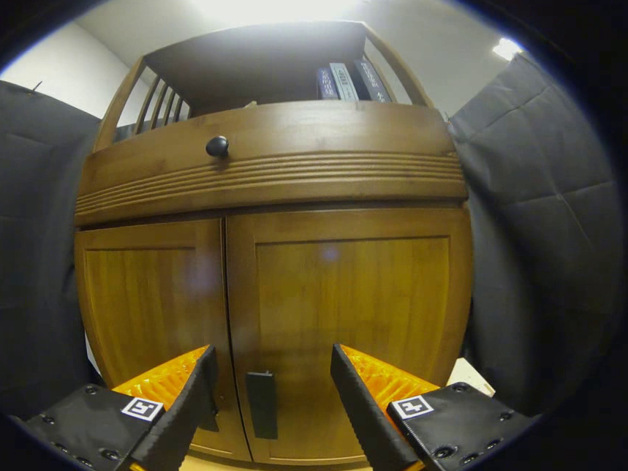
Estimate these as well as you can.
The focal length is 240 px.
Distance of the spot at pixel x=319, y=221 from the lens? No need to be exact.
23cm
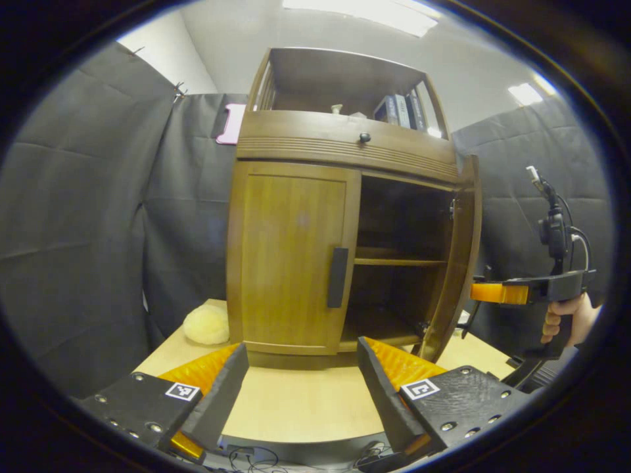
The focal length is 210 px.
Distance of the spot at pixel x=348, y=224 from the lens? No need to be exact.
47cm
